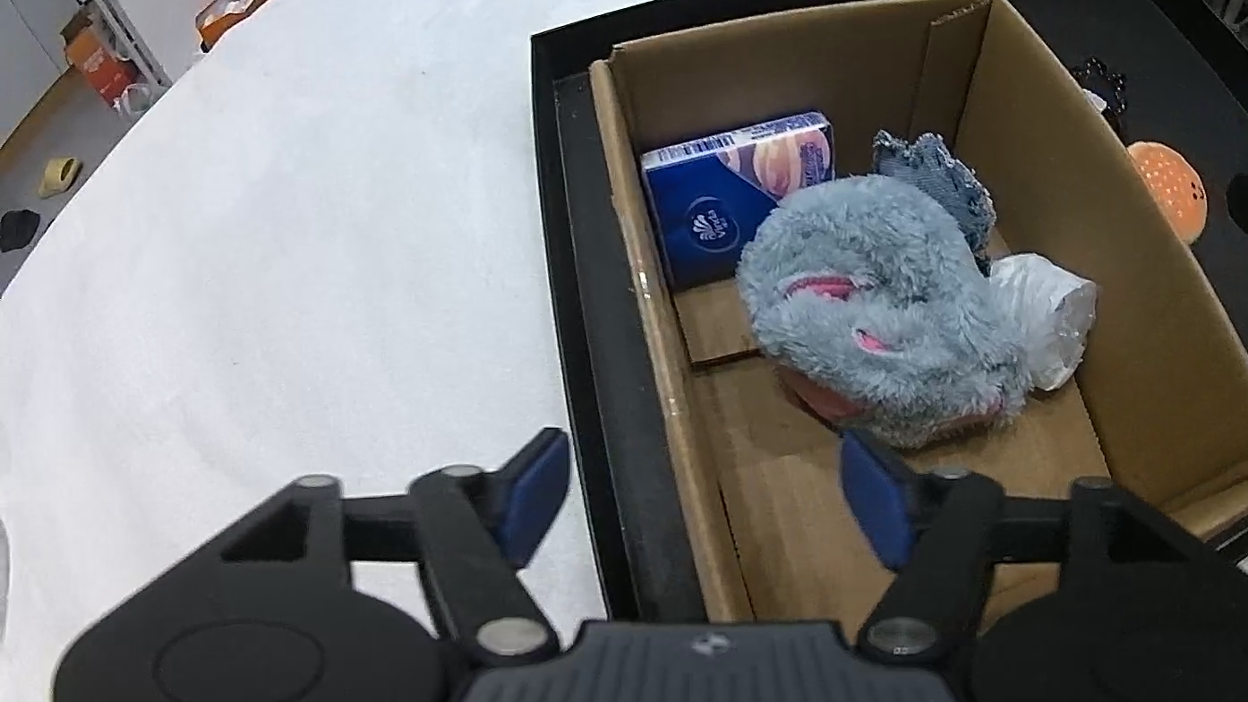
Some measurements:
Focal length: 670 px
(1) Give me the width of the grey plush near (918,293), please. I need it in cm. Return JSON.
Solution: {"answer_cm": 6.5}
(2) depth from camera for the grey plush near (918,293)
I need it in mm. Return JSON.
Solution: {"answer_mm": 197}
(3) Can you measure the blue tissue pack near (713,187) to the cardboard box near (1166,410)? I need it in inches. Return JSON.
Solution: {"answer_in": 7.0}
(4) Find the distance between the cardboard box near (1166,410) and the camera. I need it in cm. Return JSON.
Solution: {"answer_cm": 17.4}
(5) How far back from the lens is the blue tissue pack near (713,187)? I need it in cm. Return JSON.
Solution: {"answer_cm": 24.3}
